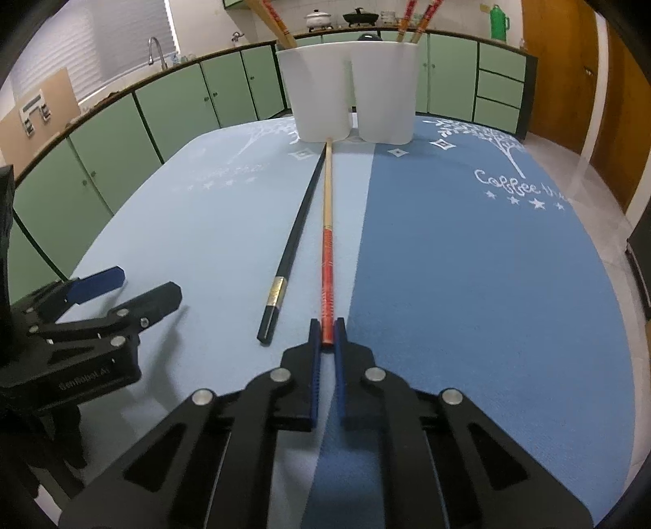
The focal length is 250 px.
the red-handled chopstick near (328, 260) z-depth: 6 in
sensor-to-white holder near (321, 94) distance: 9 in
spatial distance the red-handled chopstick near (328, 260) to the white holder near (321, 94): 8 in
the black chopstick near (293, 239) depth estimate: 7 in
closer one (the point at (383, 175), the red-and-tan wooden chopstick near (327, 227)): The red-and-tan wooden chopstick near (327, 227)
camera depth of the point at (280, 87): 72 in
